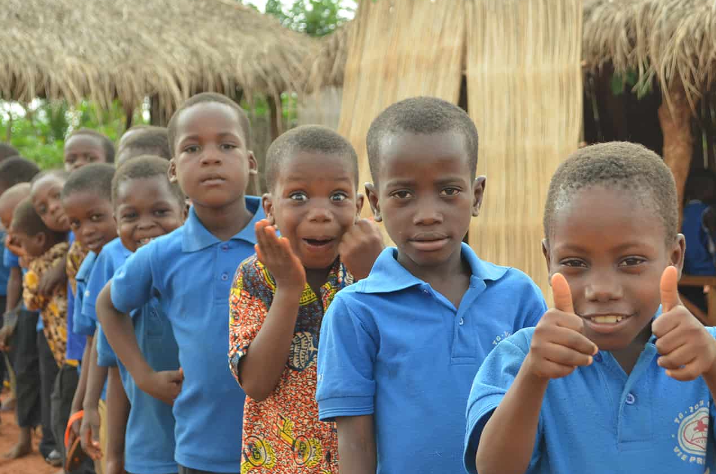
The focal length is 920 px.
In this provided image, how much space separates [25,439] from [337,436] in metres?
5.20

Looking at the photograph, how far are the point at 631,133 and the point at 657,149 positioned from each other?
0.54 meters

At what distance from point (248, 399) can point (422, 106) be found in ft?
2.75

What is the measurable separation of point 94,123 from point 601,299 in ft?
57.5

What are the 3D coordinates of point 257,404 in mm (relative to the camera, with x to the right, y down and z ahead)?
(-242, 404, 2215)

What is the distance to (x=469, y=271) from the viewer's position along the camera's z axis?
197 cm

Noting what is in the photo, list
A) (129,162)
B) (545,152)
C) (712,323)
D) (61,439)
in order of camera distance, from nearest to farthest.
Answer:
(129,162) < (61,439) < (545,152) < (712,323)

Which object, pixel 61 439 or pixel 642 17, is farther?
pixel 642 17

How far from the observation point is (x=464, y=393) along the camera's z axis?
1.79 m

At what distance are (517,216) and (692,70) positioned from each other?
186 centimetres

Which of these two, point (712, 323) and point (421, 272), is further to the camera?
point (712, 323)

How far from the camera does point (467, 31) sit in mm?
7782

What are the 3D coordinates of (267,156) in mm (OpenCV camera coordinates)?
(-242, -215, 2463)

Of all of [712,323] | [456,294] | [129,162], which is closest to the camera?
[456,294]

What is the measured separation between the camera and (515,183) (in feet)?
23.8

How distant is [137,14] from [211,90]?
1.93 metres

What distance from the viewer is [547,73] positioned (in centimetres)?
722

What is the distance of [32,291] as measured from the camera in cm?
505

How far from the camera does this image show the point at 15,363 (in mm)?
6103

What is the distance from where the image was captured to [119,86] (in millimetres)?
10110

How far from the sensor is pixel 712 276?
29.8 ft

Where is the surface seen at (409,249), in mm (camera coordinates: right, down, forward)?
(107, 25, 1888)

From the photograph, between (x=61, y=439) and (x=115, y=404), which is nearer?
(x=115, y=404)
